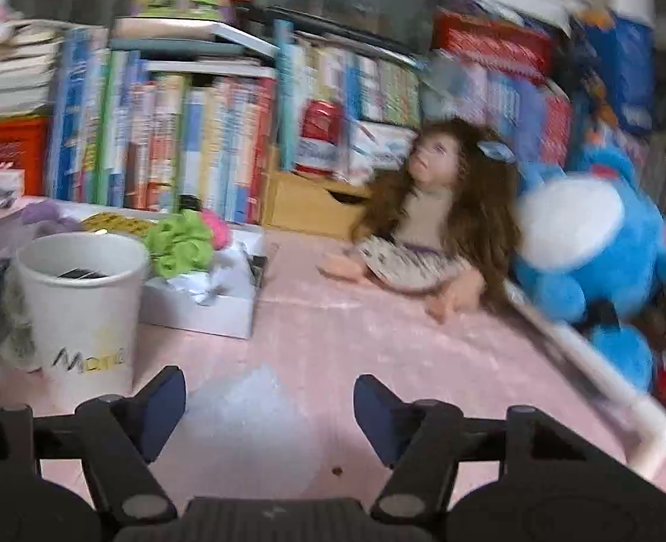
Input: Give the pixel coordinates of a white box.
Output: column 216, row 311
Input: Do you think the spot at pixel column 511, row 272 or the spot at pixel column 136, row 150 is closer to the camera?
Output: spot at pixel column 511, row 272
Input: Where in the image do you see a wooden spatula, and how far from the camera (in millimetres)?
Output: Not visible.
